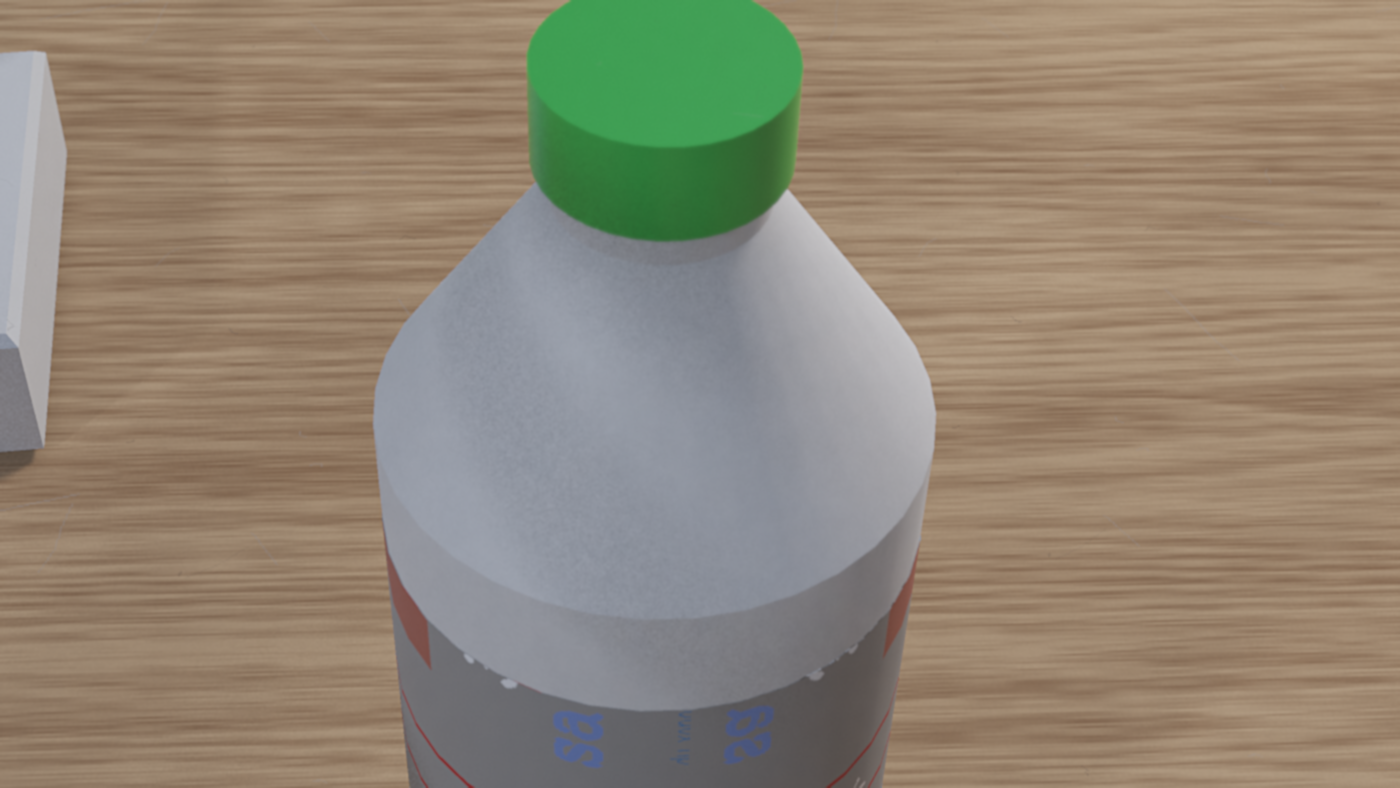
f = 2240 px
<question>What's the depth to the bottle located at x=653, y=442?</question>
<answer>About 0.250 m</answer>
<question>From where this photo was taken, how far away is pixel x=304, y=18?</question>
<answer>About 0.535 m</answer>
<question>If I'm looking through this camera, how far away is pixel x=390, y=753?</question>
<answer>About 0.386 m</answer>
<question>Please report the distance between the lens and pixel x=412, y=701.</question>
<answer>About 0.297 m</answer>
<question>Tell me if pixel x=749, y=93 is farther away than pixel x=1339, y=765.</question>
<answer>No</answer>
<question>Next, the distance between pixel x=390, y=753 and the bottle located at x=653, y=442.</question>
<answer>About 0.155 m</answer>
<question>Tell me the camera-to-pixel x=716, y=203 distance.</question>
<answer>About 0.239 m</answer>
